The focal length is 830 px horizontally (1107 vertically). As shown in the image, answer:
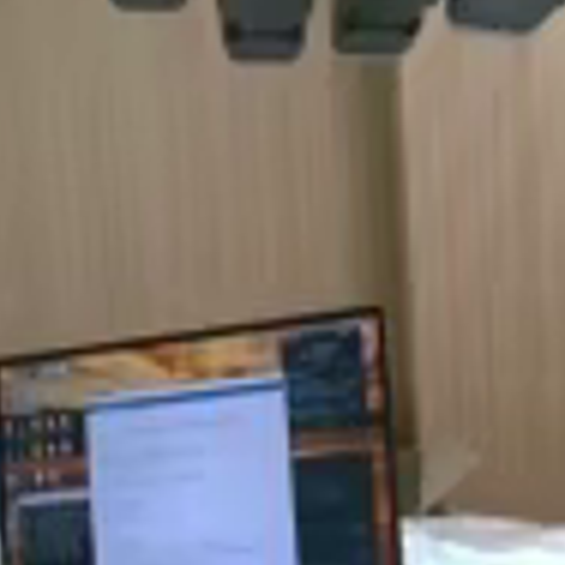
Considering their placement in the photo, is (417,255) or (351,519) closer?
(351,519)

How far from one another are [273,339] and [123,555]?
0.299 m

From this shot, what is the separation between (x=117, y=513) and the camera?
108.7 cm

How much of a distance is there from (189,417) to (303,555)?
8.03 inches

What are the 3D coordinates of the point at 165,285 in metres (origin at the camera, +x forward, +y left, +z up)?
(2.773, 0.398, -0.010)

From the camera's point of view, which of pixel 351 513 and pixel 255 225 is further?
pixel 255 225

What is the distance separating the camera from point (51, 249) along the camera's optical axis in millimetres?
2734

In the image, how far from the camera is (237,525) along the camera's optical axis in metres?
1.074

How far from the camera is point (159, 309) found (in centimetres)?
277.1

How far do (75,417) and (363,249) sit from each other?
182.8cm

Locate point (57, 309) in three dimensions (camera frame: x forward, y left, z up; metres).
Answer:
(2.735, 0.761, -0.069)

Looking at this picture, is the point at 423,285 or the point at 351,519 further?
the point at 423,285

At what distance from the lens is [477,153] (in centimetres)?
259.6

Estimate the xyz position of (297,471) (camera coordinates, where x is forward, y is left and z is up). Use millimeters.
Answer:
(1076, -19, -188)

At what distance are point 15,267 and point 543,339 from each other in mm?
1717

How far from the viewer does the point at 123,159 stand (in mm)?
2759

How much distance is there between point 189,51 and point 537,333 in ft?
4.306

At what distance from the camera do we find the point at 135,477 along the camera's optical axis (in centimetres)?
109.0

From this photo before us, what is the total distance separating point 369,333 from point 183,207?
176.5cm

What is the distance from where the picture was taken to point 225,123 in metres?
2.791

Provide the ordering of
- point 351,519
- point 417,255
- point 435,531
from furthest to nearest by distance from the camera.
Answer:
point 417,255, point 435,531, point 351,519

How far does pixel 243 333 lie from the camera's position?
110.0cm

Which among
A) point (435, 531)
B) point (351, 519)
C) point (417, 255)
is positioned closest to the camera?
point (351, 519)
